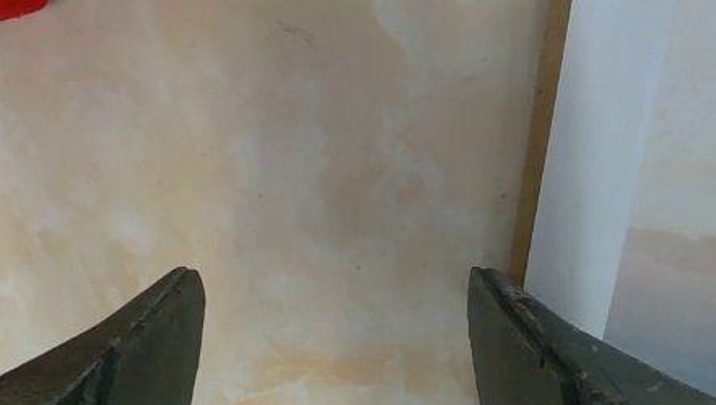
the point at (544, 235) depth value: 14.5 cm
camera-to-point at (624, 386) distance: 8.8 cm
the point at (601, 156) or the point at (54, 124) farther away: the point at (54, 124)
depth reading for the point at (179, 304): 12.7 cm
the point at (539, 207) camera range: 14.4 cm
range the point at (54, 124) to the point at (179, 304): 9.4 cm
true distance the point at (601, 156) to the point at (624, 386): 5.9 cm
